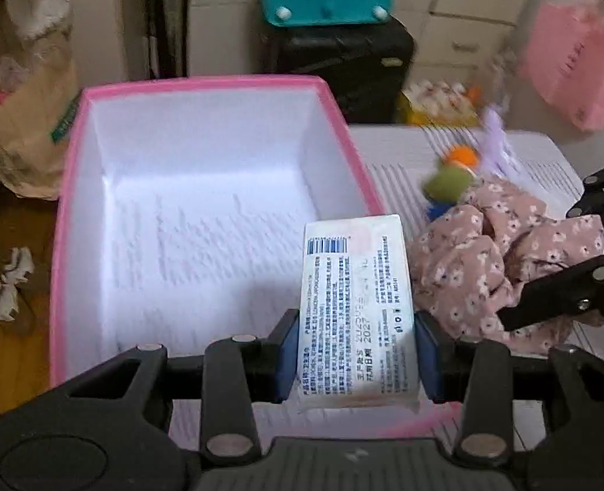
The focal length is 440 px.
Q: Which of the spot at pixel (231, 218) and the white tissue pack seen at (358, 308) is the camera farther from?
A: The spot at pixel (231, 218) is the farther one.
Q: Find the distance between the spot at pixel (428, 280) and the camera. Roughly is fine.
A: Roughly 15 cm from the viewpoint.
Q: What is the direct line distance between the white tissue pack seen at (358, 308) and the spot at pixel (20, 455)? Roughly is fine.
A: It's about 12 cm.
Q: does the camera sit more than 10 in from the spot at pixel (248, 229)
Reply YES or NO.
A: YES.
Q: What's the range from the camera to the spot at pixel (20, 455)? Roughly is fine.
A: Around 5 cm.
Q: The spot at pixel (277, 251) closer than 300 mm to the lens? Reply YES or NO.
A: NO.
